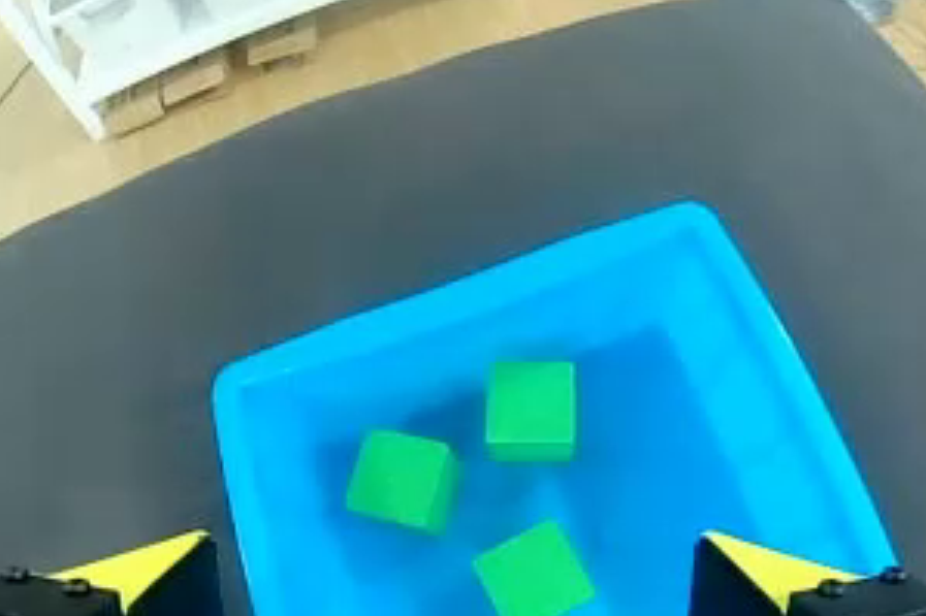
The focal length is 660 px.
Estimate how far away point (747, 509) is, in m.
0.220
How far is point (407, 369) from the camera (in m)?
0.213
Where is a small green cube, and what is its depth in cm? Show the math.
Position in the image: (531, 397)
Opposite edges: (531, 363), (531, 459)
Apparent size = 459 - 363 = 96 px
Actual size ≈ 3.2 cm
Depth = focal length · actual size / apparent size = 660 · 3.2 / 96 = 22.0 cm
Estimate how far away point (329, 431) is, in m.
0.240
